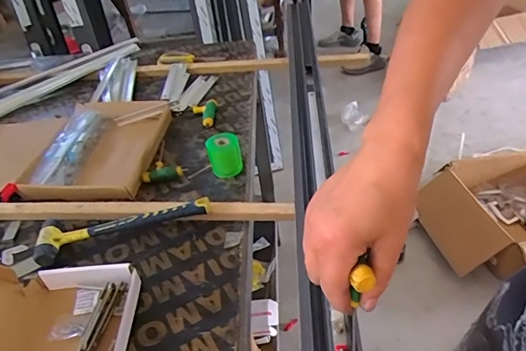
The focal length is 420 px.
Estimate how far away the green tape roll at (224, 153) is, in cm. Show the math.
Edges: (219, 133), (231, 178)
Real size ≈ 8.2 cm
Size in the image = √((231 − 219)² + (178 − 133)²) = 47 px
Depth = focal length × real size ÷ size in the image = 420 × 8.2 ÷ 47 = 73.3 cm
